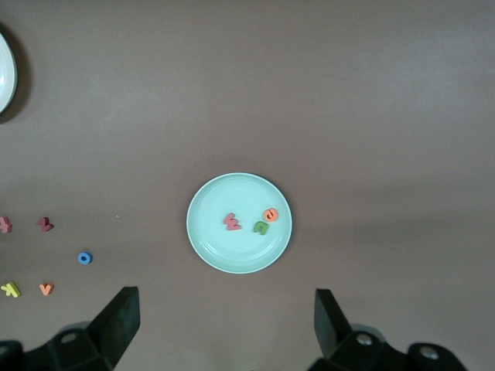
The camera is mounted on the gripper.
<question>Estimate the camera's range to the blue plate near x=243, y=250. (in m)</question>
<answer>0.593 m</answer>
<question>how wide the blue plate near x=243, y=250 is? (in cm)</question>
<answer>19.7 cm</answer>
